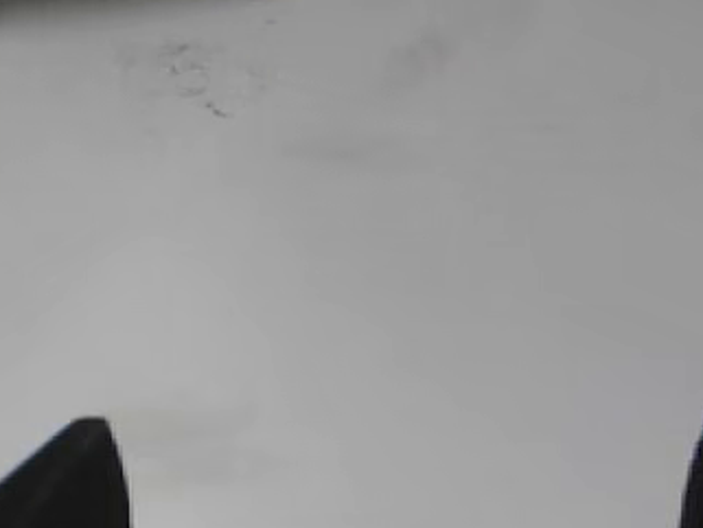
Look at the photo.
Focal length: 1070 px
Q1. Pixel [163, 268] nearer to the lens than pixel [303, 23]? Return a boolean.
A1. true

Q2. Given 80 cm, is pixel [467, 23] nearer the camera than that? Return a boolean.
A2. true

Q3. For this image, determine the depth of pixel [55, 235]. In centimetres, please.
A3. about 41.5 cm

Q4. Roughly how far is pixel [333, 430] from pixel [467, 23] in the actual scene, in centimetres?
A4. about 23.1 cm

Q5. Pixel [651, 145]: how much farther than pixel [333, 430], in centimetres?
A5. about 9.8 cm

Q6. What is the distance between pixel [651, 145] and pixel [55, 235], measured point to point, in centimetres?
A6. about 25.2 cm

